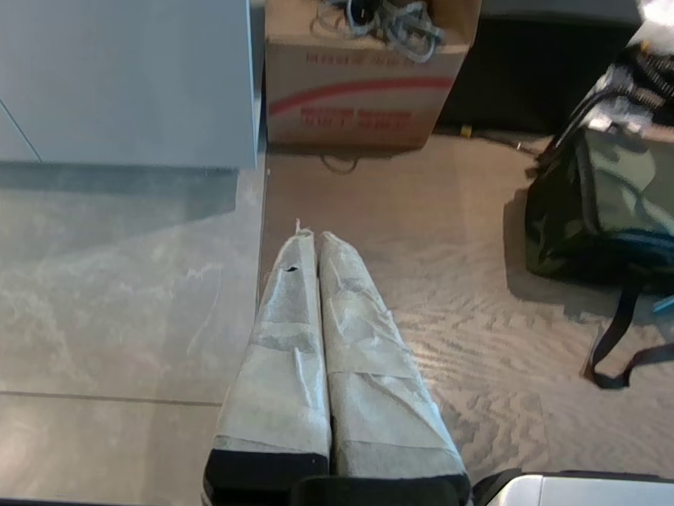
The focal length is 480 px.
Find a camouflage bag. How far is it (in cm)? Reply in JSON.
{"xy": [635, 198], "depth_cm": 66.1}
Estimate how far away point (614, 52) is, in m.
0.745
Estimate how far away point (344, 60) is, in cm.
73.0
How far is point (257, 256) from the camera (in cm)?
81.9
